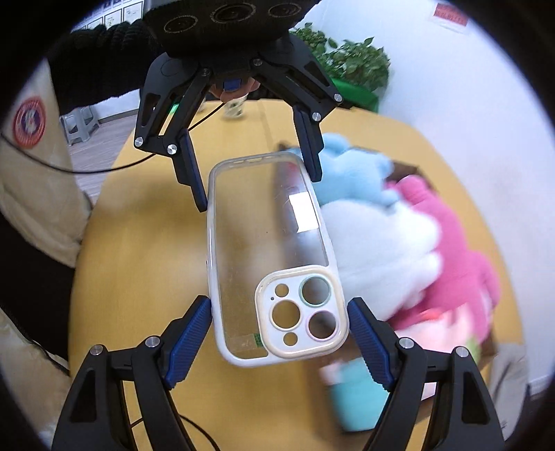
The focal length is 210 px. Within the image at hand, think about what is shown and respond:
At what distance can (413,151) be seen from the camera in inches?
25.48

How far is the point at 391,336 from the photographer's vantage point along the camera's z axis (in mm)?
84

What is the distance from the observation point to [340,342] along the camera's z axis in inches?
4.67

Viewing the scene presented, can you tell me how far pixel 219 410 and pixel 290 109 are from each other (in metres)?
0.791

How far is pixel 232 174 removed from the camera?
0.176 meters

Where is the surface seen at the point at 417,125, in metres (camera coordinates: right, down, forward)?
(0.703, -0.586, 0.803)

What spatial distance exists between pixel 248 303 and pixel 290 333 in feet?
0.107

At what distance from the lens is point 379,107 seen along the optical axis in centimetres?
103.7

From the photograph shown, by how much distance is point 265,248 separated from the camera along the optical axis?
0.483 ft

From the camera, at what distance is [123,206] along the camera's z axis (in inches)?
13.40

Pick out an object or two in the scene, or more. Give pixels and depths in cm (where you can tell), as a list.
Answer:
- phone case (267, 243): 14.9 cm
- green plant (350, 58)
- dark sleeve (100, 65)

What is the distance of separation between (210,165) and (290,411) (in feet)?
1.551

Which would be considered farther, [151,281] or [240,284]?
[151,281]

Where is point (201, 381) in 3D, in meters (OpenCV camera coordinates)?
(-0.104, 0.187, 0.226)

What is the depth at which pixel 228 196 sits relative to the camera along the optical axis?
16.7 centimetres

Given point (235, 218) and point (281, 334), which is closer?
point (281, 334)

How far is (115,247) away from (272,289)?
0.329 m

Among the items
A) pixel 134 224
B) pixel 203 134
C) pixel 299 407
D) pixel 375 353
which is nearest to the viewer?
pixel 375 353
